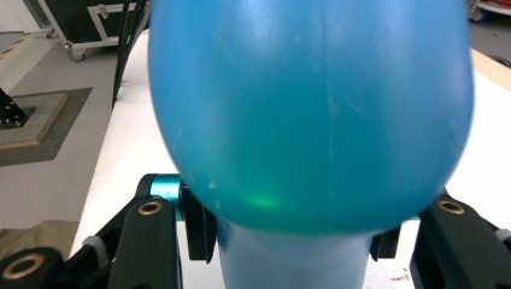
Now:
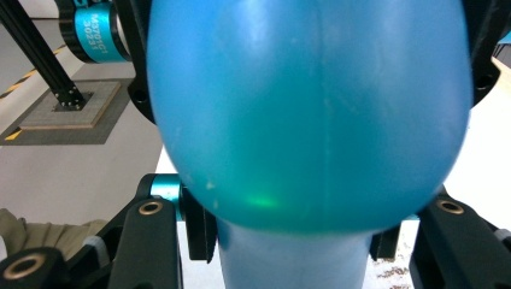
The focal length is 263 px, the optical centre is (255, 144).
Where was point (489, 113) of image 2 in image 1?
hidden
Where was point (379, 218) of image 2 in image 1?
on the gripper
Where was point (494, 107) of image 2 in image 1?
hidden
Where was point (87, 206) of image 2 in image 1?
hidden
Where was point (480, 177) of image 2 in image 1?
hidden
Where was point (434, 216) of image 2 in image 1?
on the gripper
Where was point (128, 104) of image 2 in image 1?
[78, 115]
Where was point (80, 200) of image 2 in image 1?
[29, 222]
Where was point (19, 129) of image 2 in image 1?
out of view
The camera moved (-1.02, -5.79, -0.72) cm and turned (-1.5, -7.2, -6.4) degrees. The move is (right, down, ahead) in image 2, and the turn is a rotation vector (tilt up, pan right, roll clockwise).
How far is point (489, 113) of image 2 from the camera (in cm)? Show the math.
In image 1: hidden, so can't triangulate
Estimated depth ~ 36.3 cm
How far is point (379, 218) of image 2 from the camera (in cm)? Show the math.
In image 1: it moves with the camera, so can't triangulate
Estimated depth ~ 5.3 cm
